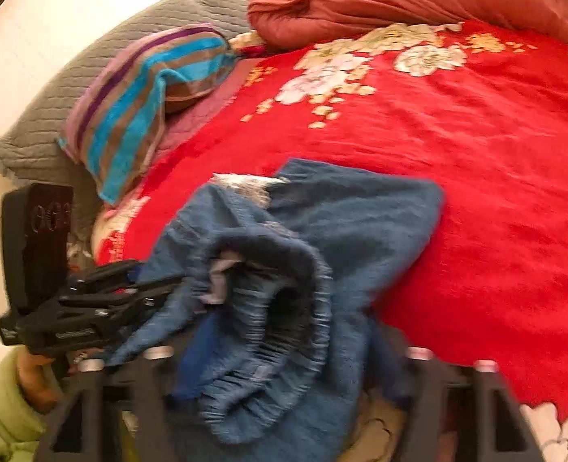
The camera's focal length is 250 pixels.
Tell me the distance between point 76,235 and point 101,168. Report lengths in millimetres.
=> 357 millimeters.
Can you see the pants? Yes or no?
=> Yes.
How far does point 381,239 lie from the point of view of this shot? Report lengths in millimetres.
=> 107 millimeters.
